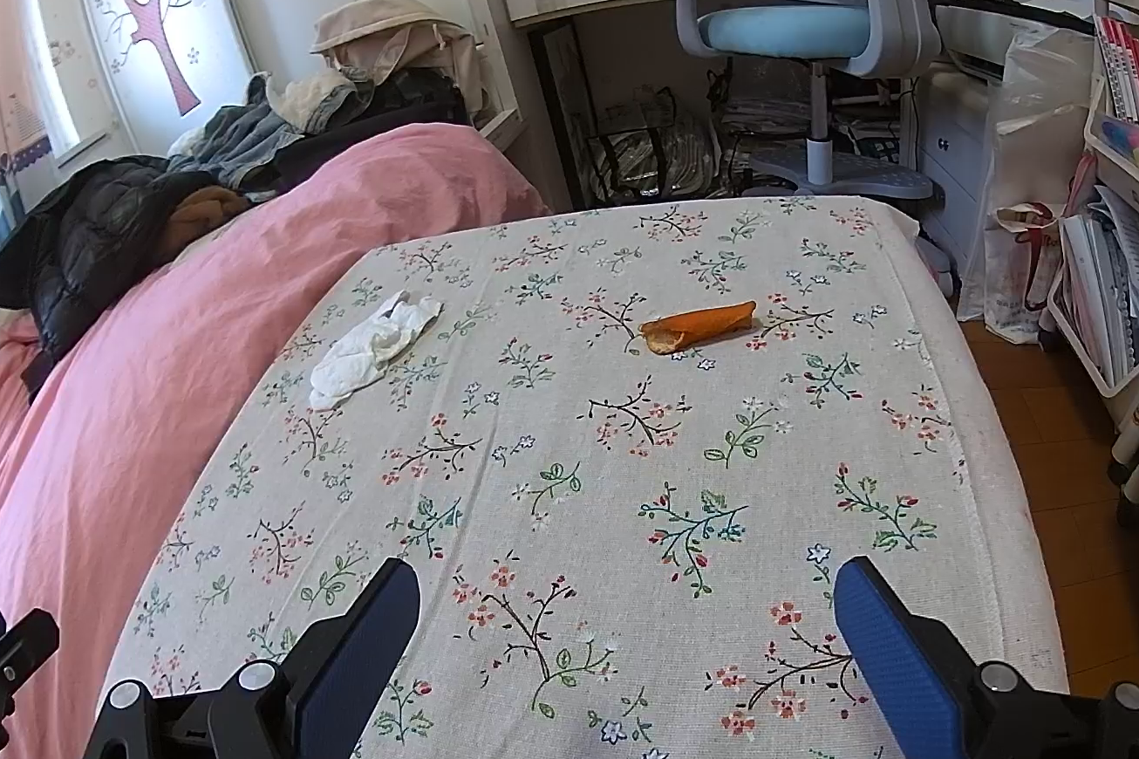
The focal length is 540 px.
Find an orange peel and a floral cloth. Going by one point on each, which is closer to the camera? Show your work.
Orange peel: at (682, 330), depth ~ 29.7 cm
Floral cloth: at (629, 751), depth ~ 16.0 cm
Depths: 16.0 < 29.7
Closer: floral cloth
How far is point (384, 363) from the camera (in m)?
0.351
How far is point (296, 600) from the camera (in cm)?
22.5
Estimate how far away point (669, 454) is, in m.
0.252
